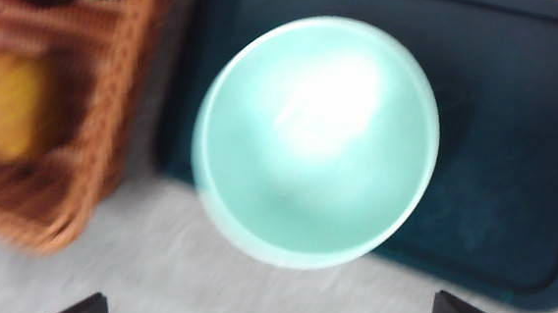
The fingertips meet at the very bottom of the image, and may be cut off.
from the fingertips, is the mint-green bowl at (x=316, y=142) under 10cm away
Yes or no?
no
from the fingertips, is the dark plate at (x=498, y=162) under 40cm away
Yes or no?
yes
